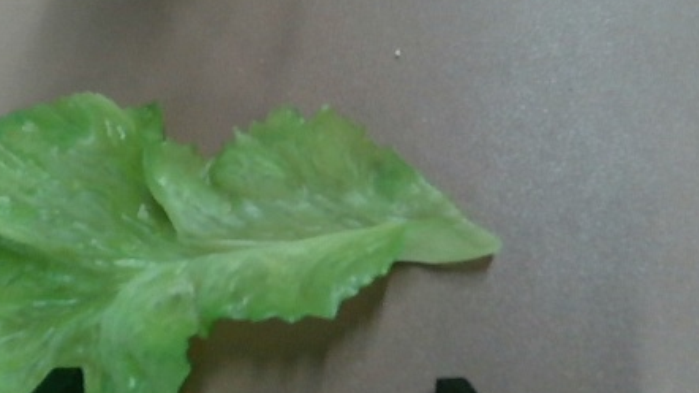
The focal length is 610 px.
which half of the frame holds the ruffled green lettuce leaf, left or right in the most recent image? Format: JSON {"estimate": "left"}
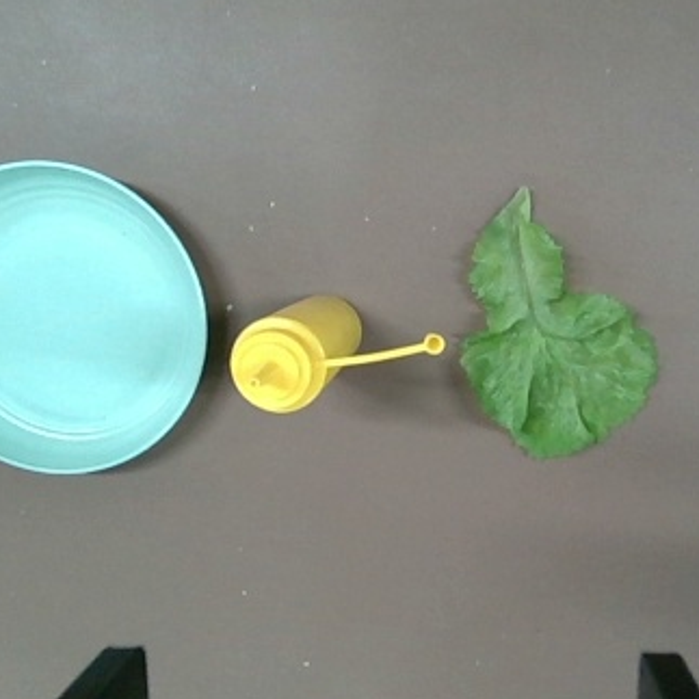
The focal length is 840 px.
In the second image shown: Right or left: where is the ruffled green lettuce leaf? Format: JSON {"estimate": "right"}
